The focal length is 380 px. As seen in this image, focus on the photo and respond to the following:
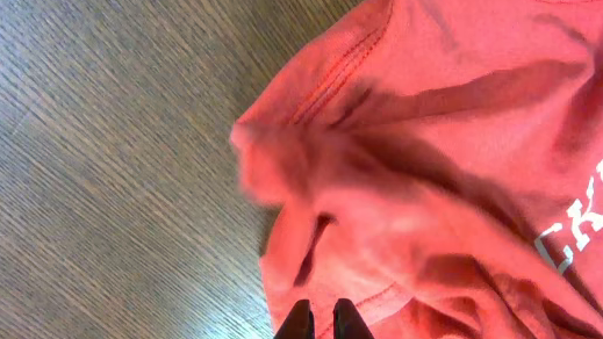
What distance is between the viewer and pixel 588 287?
0.199 meters

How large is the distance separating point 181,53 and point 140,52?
0.016 m

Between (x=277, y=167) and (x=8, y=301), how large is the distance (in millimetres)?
134

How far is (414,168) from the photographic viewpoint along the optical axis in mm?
171

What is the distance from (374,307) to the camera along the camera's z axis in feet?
0.609

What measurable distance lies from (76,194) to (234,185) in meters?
0.065

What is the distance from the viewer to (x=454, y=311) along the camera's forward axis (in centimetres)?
18.1

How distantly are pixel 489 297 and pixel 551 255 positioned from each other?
1.82 inches

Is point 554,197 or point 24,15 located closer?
point 24,15

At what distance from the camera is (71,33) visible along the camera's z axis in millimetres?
150

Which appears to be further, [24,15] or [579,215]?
[579,215]

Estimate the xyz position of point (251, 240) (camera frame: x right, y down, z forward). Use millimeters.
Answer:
(-23, 34, 181)

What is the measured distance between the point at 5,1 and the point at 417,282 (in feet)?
0.662

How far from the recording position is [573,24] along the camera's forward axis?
0.162m

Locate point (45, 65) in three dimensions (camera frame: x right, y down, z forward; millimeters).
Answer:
(-97, -40, 152)

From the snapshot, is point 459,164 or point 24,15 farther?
point 459,164

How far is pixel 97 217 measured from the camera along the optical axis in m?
0.169

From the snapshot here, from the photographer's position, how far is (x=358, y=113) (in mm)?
165

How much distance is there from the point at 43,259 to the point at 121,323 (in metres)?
0.045

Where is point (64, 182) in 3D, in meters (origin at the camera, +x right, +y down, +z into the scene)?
(-0.099, 0.006, 0.164)

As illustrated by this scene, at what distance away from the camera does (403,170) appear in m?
0.170
